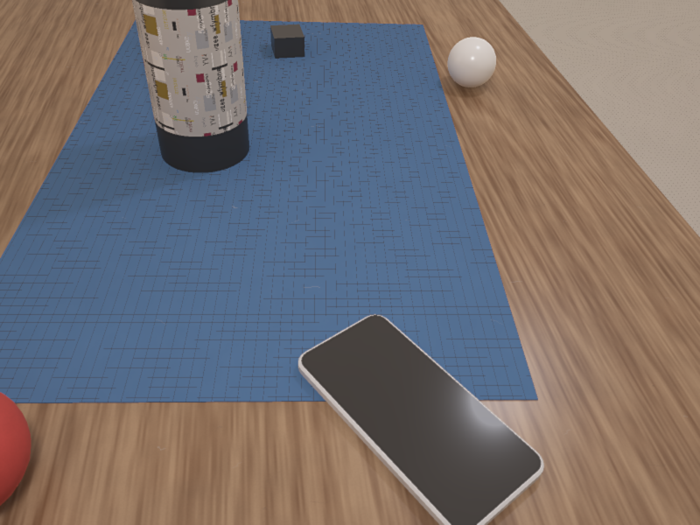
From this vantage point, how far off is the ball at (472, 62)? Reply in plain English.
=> The estimated depth of the ball at (472, 62) from the camera is 72.7 cm.
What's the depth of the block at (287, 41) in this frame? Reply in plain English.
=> From where the picture was taken, the block at (287, 41) is about 79.4 cm away.
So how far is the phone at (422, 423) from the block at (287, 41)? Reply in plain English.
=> The block at (287, 41) lies at a distance from the phone at (422, 423) of about 56.0 cm.
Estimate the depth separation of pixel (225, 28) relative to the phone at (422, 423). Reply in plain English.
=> The extra depth of pixel (225, 28) over the phone at (422, 423) is 13.6 cm.
